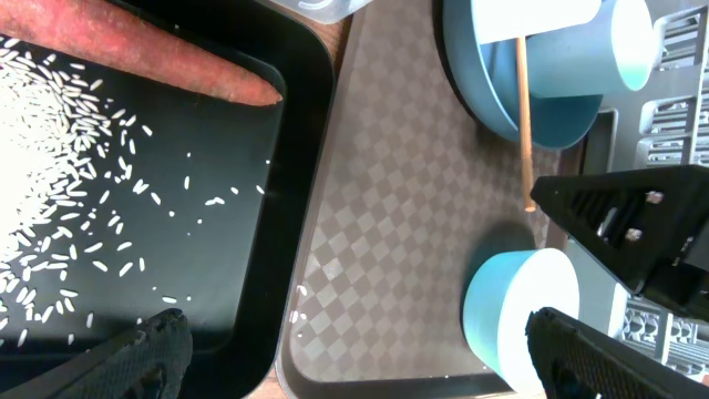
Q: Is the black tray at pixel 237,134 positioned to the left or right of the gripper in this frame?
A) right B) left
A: B)
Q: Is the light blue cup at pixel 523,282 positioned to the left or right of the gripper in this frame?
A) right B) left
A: A)
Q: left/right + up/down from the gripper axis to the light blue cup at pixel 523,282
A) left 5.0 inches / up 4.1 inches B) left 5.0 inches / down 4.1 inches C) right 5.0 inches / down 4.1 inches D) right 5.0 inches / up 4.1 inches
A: C)
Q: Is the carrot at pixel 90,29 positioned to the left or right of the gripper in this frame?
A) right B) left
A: B)
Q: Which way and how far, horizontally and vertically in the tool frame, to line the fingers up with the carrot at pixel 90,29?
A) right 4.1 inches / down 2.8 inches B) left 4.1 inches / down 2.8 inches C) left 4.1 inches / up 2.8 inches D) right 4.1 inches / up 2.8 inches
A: C)
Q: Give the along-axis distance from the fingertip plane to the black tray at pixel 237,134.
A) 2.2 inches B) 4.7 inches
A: B)
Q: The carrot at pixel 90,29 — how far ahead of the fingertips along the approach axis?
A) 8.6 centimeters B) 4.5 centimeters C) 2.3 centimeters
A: A)
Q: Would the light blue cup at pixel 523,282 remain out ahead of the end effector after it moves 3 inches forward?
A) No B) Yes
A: B)
